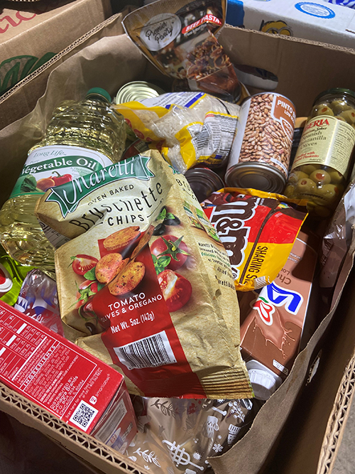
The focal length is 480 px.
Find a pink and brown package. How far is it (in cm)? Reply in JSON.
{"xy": [277, 319], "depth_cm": 46.3}
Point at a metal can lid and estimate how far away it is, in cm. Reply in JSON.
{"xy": [255, 177], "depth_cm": 56.4}
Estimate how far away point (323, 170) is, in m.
0.531
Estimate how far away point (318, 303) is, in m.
0.503
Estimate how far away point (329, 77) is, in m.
0.631
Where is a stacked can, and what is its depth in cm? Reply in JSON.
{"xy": [262, 143], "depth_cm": 55.1}
